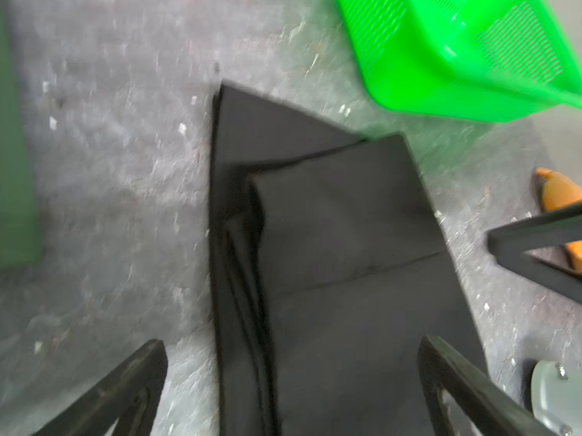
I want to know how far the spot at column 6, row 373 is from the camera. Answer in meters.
0.122 m
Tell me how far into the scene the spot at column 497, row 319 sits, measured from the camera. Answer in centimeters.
27.7 cm
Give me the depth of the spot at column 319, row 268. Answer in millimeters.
183 mm
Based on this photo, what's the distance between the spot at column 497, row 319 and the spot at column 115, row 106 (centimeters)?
39.0 cm
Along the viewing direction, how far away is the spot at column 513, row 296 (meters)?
0.300 m
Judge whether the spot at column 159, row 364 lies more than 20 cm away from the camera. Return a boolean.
False
